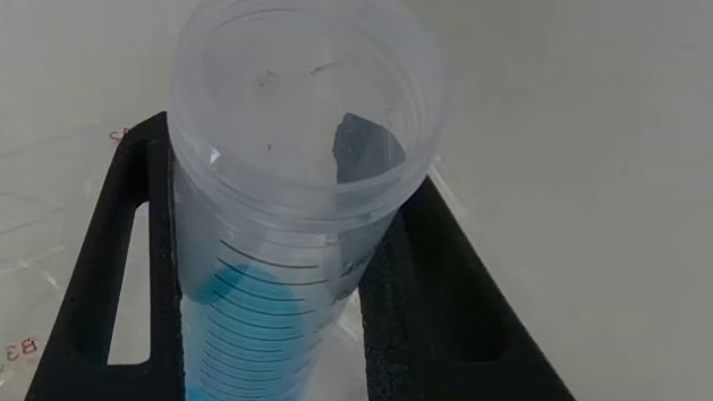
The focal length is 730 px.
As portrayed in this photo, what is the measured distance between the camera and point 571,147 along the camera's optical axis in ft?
1.02

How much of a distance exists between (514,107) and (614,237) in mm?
62

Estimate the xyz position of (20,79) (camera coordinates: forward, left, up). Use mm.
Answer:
(238, 117, 42)

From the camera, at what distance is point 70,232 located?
220 mm

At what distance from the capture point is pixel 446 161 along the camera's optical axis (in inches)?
11.29

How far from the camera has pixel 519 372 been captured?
83 mm

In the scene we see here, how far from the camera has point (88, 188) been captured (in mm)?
229

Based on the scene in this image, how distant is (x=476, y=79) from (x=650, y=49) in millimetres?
94

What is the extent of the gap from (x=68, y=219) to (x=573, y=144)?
20.0 cm

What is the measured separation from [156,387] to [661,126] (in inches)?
11.90

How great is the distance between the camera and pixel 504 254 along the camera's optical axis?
0.28m

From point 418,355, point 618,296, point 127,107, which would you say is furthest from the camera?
point 618,296

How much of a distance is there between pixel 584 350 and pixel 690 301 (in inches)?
2.07

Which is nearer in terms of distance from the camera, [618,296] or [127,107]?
[127,107]

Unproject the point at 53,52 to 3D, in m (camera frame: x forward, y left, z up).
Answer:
(0.247, 0.108, 0.053)

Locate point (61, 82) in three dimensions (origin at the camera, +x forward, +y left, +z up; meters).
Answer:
(0.243, 0.104, 0.042)

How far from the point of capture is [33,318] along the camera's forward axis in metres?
0.20

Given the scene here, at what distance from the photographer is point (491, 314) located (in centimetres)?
9.0

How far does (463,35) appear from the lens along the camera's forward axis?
0.32m

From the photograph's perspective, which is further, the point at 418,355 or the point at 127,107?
the point at 127,107

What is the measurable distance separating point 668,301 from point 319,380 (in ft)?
0.45

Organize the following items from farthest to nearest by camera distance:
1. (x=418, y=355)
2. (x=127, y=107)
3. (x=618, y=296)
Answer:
(x=618, y=296) > (x=127, y=107) > (x=418, y=355)
